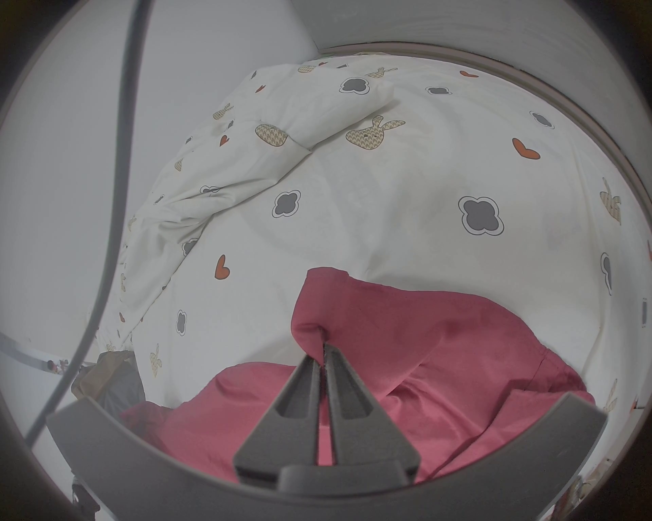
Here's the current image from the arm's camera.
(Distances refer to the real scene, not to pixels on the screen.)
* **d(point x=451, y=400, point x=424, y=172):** 21.7 centimeters.
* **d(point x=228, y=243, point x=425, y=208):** 27.3 centimeters.
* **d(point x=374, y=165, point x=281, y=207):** 13.4 centimeters.
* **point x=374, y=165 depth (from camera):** 19.5 centimeters.
